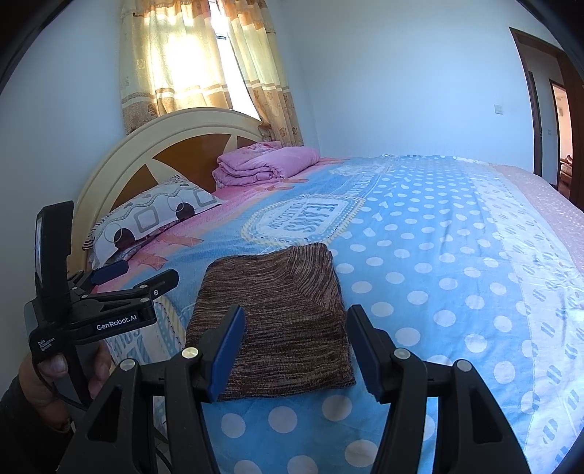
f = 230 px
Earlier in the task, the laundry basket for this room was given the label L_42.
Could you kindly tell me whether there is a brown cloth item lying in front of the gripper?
Yes, there is a brown cloth item lying in front of the gripper.
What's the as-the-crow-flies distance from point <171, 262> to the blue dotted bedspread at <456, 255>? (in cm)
around 62 centimetres
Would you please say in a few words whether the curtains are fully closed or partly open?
Partly open
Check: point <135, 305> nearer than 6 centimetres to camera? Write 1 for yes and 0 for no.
0
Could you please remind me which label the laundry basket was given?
The laundry basket was given the label L_42.
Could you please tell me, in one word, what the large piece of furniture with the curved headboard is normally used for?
Sleeping
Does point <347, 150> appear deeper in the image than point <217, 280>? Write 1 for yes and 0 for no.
1
